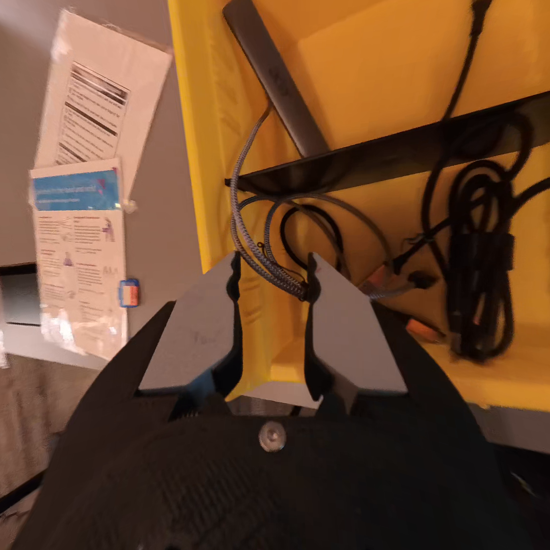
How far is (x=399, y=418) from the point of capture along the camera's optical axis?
5.7 cm

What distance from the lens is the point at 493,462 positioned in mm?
49

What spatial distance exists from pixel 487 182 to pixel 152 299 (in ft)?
1.132

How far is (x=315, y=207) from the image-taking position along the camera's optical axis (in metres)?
0.200

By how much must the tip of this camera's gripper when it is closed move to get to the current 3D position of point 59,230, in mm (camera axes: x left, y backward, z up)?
(335, -207, 54)

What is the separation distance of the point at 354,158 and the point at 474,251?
100mm

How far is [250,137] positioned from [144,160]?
0.627 feet

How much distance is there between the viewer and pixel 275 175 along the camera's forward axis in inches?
5.76

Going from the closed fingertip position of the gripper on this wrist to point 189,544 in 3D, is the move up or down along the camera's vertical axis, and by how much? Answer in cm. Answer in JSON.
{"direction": "down", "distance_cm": 5.8}

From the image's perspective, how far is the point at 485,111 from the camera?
10.0 cm

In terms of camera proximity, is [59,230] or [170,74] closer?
[170,74]

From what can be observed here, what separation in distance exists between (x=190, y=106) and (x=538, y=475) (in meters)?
0.555

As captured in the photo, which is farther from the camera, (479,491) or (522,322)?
(522,322)

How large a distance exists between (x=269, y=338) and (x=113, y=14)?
0.422m

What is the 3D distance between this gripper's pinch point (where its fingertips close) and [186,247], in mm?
157

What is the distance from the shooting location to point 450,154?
132 millimetres

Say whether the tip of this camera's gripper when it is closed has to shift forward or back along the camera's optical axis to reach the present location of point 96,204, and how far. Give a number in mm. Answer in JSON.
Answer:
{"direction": "forward", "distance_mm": 169}

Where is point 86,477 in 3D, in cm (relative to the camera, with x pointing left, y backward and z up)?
(3.8, -4.7, -4.1)

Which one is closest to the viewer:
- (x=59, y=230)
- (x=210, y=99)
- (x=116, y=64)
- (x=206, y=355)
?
(x=206, y=355)

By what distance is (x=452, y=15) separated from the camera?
6.33 inches

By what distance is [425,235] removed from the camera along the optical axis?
0.158m

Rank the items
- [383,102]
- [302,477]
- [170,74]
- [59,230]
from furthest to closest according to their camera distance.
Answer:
[59,230] > [170,74] > [383,102] > [302,477]

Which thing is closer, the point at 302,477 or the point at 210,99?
the point at 302,477

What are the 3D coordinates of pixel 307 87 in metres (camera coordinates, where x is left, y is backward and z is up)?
(-0.028, -0.198, 0.161)

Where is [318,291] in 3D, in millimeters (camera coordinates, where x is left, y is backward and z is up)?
(-19, -100, -7)

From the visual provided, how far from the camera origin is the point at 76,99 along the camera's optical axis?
0.316 metres
